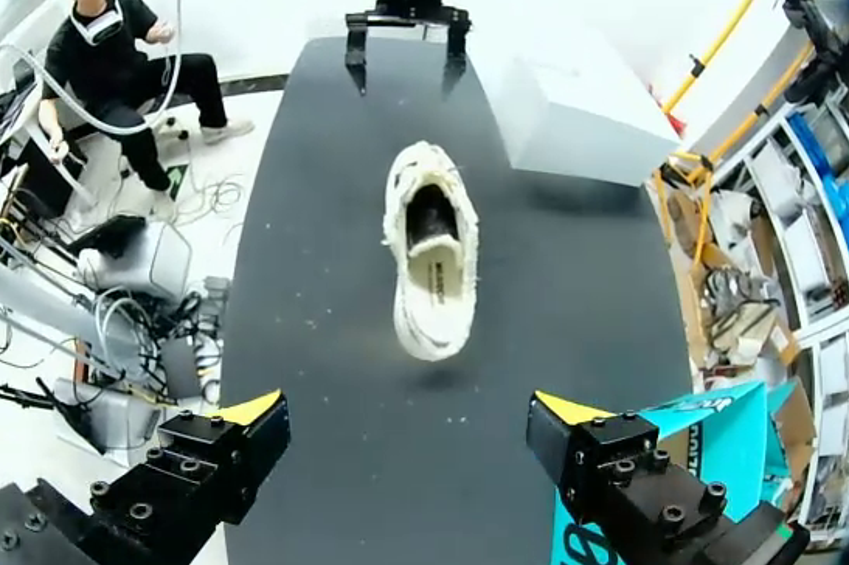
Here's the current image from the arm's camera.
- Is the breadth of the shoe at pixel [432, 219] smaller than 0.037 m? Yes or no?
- No
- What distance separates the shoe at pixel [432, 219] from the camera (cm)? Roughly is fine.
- The shoe at pixel [432, 219] sits about 33 cm away.
